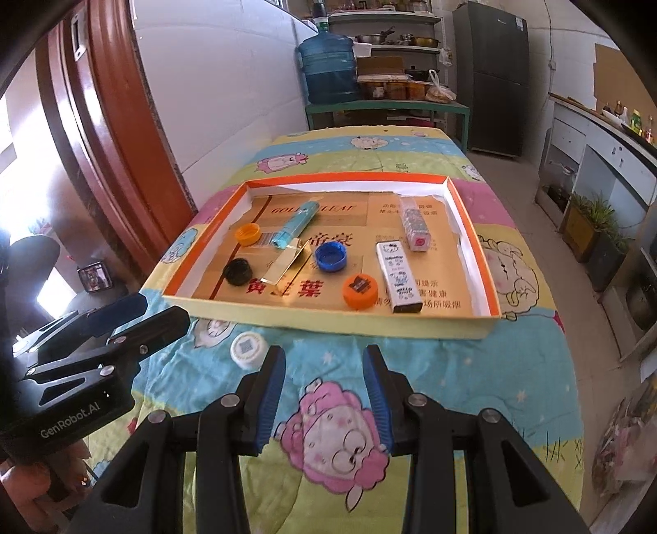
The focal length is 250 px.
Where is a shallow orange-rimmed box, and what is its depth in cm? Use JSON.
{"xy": [338, 321], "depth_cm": 18.4}
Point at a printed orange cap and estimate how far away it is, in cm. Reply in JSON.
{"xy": [359, 290], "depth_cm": 20.9}
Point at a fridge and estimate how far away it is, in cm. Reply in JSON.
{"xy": [493, 116], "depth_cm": 140.5}
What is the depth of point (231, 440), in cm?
6.0
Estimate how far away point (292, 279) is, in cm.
24.4
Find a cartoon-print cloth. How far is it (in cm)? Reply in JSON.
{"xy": [325, 473], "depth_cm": 13.1}
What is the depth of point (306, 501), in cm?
11.9
